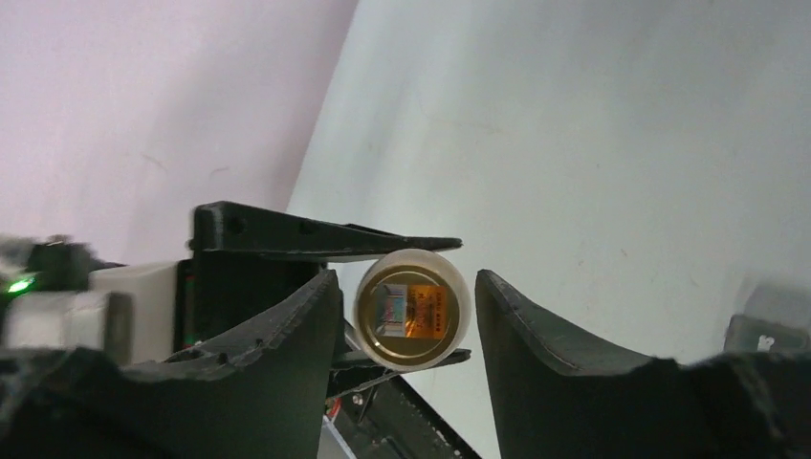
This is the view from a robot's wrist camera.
The container at column 412, row 300 is at a depth of 154 mm.
Seen from the wrist camera, the container at column 412, row 300 is offset from the fingertips by 2 mm right.
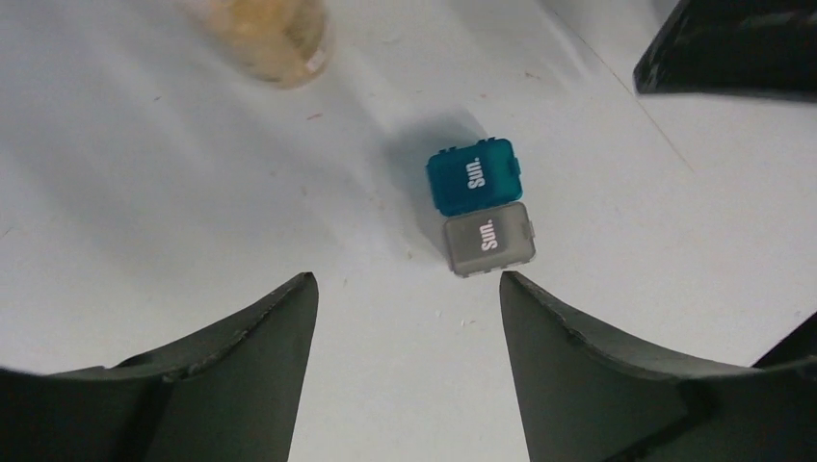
The tan bottle at column 274, row 33 is at a depth of 151 mm.
Seen from the wrist camera, the tan bottle at column 274, row 33 is offset from the fingertips by 49 mm left.
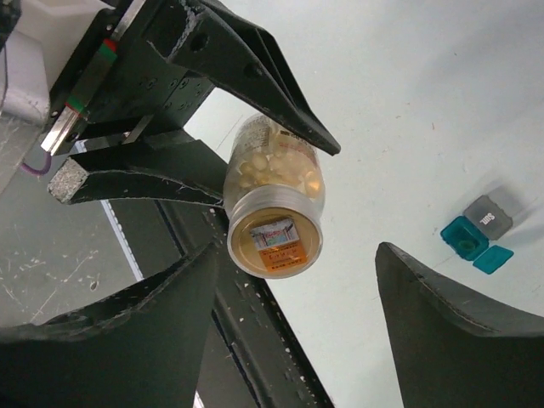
The bottle at column 273, row 193 is at a depth of 149 mm.
Seen from the wrist camera, the bottle at column 273, row 193 is offset from the fingertips by 10 mm left.
